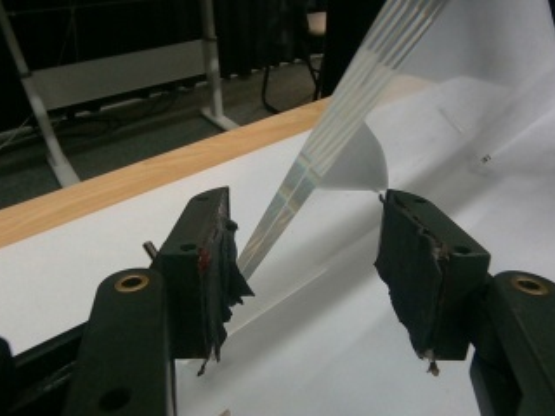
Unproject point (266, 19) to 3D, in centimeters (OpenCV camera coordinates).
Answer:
(-7.1, -117.2, 233.7)

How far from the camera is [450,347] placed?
0.257 ft

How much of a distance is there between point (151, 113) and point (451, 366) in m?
2.098

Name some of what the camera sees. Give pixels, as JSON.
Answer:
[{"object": "sheet", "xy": [425, 96]}]

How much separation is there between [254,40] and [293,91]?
432 mm

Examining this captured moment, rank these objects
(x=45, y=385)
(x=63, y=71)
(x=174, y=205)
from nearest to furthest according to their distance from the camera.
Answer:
1. (x=45, y=385)
2. (x=174, y=205)
3. (x=63, y=71)

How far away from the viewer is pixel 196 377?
19.6 centimetres

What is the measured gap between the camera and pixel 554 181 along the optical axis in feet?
1.143

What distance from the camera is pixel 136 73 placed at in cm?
163.8

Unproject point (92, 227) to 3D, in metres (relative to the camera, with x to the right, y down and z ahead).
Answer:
(-0.146, 0.016, 0.294)

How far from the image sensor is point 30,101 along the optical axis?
54.48 inches

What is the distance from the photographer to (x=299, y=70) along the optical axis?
2610 millimetres

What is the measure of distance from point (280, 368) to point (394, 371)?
6.1 centimetres

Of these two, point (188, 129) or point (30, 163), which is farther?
point (188, 129)

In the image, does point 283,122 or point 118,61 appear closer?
point 283,122

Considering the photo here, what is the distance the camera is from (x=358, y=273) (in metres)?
0.256

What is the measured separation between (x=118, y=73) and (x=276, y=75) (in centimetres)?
120.8

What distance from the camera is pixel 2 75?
1697mm
